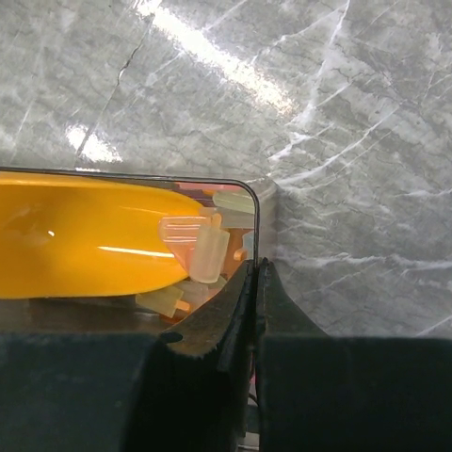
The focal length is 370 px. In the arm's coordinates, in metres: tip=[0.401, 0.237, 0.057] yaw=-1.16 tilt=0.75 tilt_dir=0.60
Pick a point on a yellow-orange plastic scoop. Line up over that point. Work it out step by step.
Yellow-orange plastic scoop: at (43, 234)
Spot straight below the gripper: (271, 251)
Gap right in the picture ≈ -0.111 m
Gap up in the picture ≈ 0.008 m
Picture right, in the arm's axes = (cos(yaw), sin(yaw)) = (cos(-1.16), sin(-1.16)) = (0.399, -0.917)
Picture up, in the arm's axes = (-sin(yaw), cos(yaw)) = (0.917, 0.399)
Move = gap right × picture right + gap up × picture up = -0.111 × (0.399, -0.917) + 0.008 × (0.917, 0.399) = (-0.037, 0.105) m
Target = tip + move = (0.401, 0.237) + (-0.037, 0.105) = (0.364, 0.342) m
Distance to move = √((-0.037)² + 0.105²) = 0.111 m
Lined up before the move (within 0.02 m)? 0.111 ≥ 0.02, so no
